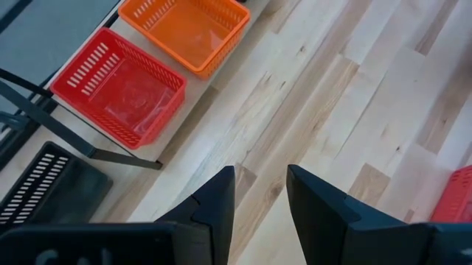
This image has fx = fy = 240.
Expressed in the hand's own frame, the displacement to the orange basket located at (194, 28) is 3.2 in left, 3.4 in up and 12.7 in forward.
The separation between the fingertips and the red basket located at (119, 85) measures 13.4 in.
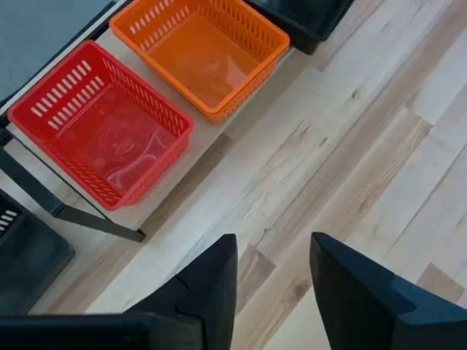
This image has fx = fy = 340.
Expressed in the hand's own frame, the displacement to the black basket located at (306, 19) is 2.4 in right, 4.2 in up and 12.4 in forward.
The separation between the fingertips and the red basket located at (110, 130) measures 12.9 in.
